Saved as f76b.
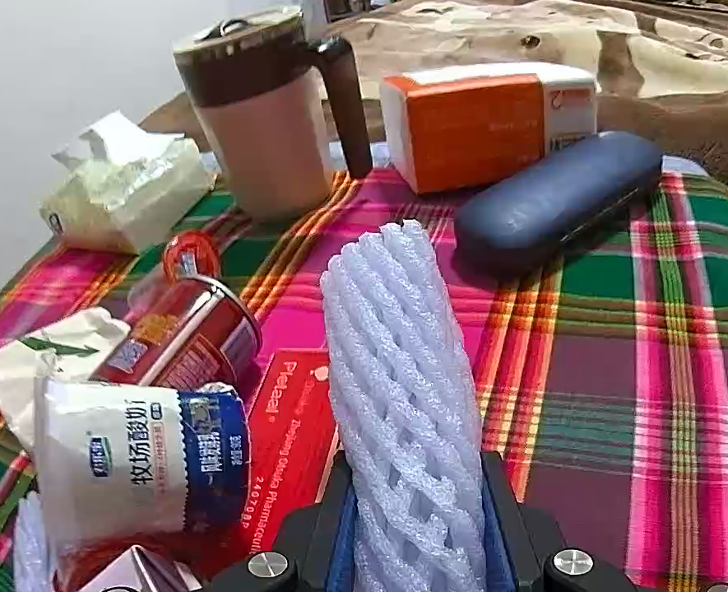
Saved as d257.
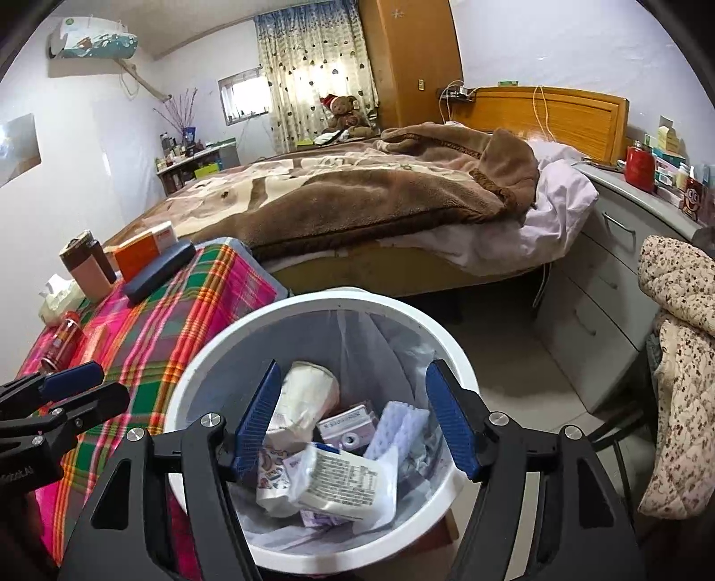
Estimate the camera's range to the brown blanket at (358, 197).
Roughly 60.3 centimeters from the viewpoint.

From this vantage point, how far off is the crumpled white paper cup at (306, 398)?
Around 24.6 centimeters.

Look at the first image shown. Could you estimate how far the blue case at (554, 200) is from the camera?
Close to 24.8 centimeters.

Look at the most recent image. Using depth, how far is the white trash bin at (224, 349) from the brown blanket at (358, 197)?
approx 47.6 centimeters

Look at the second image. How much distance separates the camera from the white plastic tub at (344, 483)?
Close to 14.7 centimeters.

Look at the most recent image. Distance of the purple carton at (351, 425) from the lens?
Maybe 23.1 centimeters.

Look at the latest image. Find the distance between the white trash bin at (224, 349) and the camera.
24.3 centimeters, roughly.

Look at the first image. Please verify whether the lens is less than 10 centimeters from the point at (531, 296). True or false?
false

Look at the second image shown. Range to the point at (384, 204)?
Depth: 58.7 centimeters.

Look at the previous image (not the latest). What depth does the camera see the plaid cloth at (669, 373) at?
17.5 centimeters or so.

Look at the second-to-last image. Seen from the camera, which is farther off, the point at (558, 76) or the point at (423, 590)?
The point at (558, 76) lies farther out.

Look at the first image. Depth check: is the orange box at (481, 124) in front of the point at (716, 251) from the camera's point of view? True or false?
false

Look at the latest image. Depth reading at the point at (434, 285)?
65.3 centimeters, roughly.

